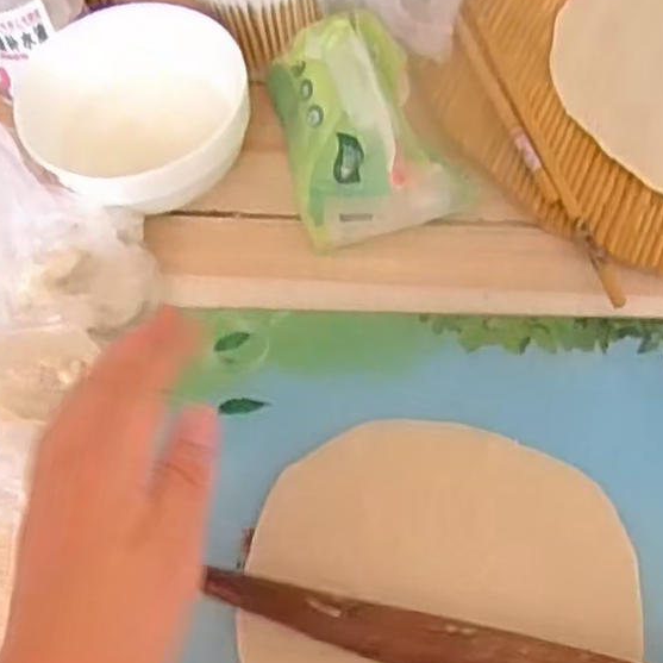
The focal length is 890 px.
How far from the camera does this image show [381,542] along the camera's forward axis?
0.404 m

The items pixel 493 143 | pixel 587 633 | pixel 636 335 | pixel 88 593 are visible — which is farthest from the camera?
pixel 493 143

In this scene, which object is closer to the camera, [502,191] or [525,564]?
[525,564]

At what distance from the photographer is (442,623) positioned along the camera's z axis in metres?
0.356

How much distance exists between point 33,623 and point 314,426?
0.619 feet

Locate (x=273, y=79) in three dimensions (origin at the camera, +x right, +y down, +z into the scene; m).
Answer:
(-0.034, -0.147, 0.520)

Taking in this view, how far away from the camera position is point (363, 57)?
466mm

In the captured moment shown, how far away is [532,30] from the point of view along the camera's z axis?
0.530 meters

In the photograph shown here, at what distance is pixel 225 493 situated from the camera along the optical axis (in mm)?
427

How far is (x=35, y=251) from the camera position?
1.486ft

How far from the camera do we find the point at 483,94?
1.668 ft

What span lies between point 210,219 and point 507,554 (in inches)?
9.56

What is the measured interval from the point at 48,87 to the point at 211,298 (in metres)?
0.151

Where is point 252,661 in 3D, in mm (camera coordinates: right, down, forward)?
(-34, 145, 389)

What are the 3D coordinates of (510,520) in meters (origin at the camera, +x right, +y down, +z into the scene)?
(0.082, 0.087, 0.405)

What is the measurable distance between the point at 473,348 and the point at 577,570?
0.395 ft

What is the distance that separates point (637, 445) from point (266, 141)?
0.886ft

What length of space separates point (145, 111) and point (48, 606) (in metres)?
0.341

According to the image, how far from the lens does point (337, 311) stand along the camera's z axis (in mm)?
469

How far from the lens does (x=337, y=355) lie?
0.457 meters

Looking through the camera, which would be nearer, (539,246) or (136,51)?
(539,246)

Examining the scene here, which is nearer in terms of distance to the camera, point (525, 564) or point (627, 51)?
point (525, 564)

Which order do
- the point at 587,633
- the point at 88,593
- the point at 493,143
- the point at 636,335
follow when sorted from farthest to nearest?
1. the point at 493,143
2. the point at 636,335
3. the point at 587,633
4. the point at 88,593
